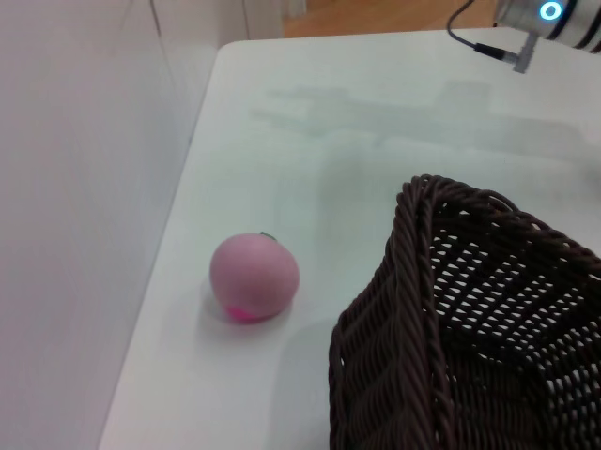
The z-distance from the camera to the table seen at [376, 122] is 25 inches.
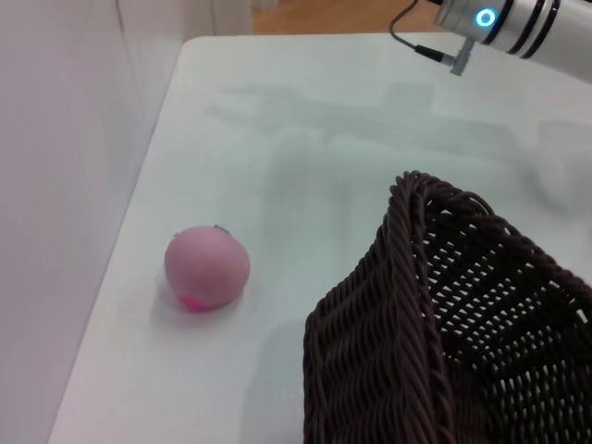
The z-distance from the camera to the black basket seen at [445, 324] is 17 inches.
